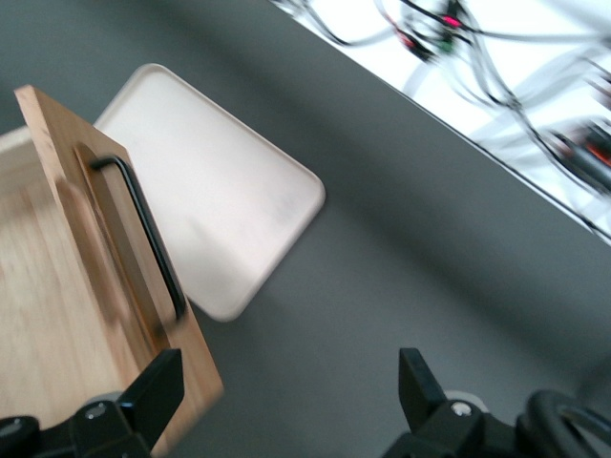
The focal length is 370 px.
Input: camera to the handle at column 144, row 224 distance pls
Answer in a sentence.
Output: The camera is 30.2cm from the handle at column 144, row 224.
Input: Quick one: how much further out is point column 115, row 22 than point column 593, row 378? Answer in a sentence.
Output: Point column 115, row 22 is 10.5cm farther back.
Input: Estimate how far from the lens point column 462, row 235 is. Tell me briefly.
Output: Looks like 56.6cm.
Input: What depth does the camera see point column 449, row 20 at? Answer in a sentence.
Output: That's 59.4cm.
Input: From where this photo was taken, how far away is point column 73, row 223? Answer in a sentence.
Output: That's 24.9cm.
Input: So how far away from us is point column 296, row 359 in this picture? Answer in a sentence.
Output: That's 56.2cm.
